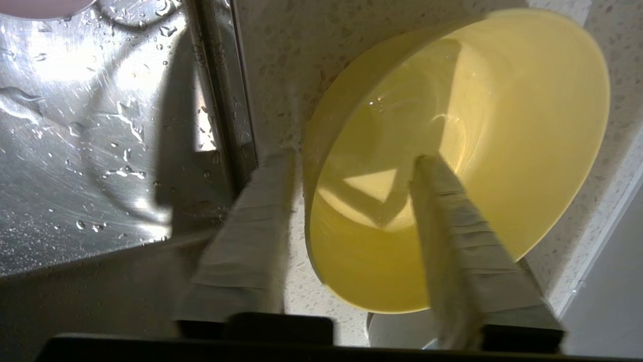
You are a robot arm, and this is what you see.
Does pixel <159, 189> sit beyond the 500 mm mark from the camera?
No.
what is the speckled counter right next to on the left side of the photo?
it's next to a wet metal sink.
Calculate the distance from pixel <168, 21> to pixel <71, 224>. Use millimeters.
231 mm.
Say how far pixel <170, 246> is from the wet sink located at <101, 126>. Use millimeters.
145 mm.
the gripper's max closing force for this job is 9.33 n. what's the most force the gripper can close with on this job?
the gripper can close with at most 9.33 n.
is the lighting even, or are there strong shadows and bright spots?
strong shadows and bright spots
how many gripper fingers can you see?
two
